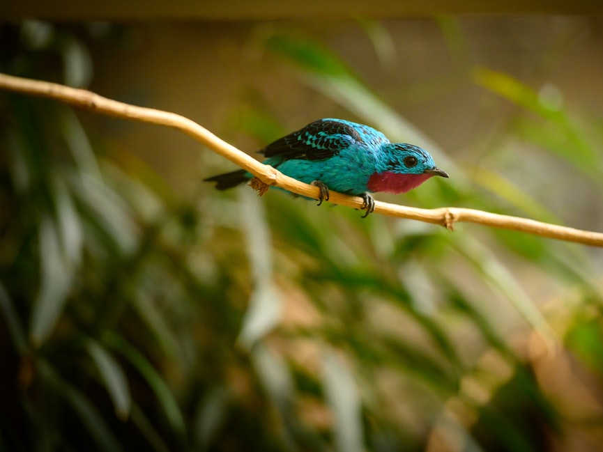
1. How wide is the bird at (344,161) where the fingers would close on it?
Approximately 2.7 in.
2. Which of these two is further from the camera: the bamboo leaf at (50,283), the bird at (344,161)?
The bamboo leaf.
